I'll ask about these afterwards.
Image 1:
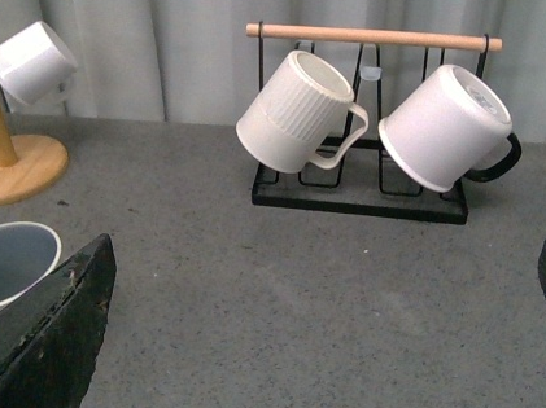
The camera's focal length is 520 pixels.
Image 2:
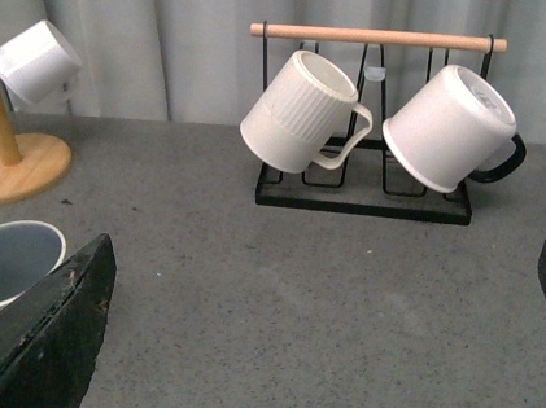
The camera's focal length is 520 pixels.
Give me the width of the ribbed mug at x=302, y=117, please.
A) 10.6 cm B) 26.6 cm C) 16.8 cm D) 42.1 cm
A)
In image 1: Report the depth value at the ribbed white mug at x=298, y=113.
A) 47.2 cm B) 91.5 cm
A)
